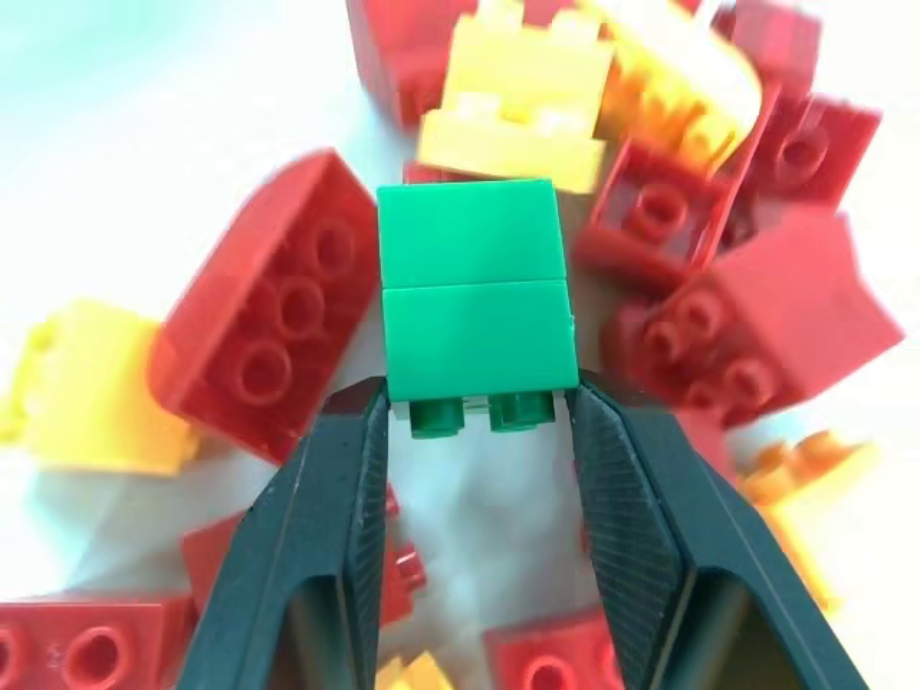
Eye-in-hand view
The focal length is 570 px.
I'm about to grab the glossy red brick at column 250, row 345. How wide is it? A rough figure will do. The glossy red brick at column 250, row 345: about 3 centimeters.
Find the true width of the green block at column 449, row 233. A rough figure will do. About 2 centimeters.
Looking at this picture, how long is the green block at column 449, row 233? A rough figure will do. It measures roughly 3 centimeters.
